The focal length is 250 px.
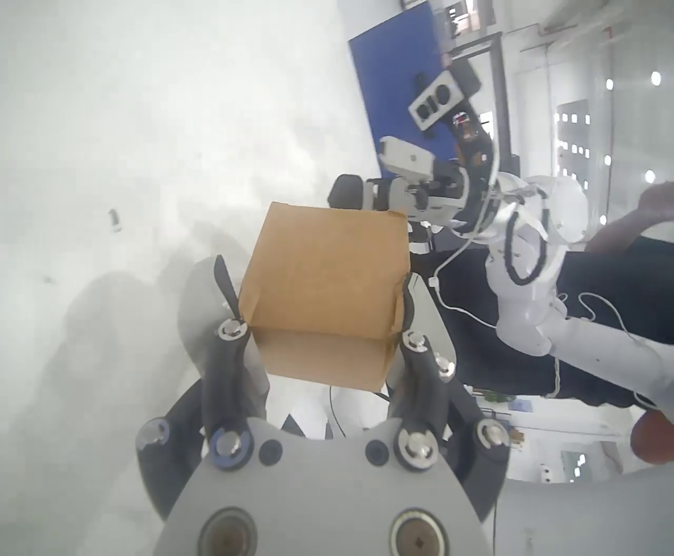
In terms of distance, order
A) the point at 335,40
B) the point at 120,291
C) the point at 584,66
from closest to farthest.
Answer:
the point at 120,291 < the point at 335,40 < the point at 584,66

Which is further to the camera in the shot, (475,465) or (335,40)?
(335,40)

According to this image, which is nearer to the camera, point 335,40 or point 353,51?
point 335,40

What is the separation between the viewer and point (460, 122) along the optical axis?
25.9 cm

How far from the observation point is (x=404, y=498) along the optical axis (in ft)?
0.167

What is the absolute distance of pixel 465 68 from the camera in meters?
0.219

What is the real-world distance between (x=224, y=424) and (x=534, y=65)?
309.98 inches

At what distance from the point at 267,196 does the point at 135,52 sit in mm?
130

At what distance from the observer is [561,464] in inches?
133.06

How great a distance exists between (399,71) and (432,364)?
69.0cm

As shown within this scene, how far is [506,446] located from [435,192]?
0.203 meters

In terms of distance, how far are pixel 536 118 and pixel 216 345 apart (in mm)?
7771

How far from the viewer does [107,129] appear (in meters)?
0.131

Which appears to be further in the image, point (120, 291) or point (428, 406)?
point (120, 291)

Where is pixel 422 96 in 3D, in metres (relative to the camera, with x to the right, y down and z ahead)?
(0.098, -0.187, 0.252)

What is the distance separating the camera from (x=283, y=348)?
0.367ft

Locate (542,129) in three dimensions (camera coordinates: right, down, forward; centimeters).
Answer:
(479.2, -329.2, 525.3)

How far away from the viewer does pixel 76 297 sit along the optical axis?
115 mm

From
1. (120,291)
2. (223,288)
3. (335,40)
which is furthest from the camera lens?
(335,40)

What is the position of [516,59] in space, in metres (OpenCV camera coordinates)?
(3.996, -4.599, 4.852)

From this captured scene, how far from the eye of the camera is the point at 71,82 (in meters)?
0.116

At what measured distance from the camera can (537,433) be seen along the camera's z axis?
145.55 inches

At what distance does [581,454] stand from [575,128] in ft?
20.901
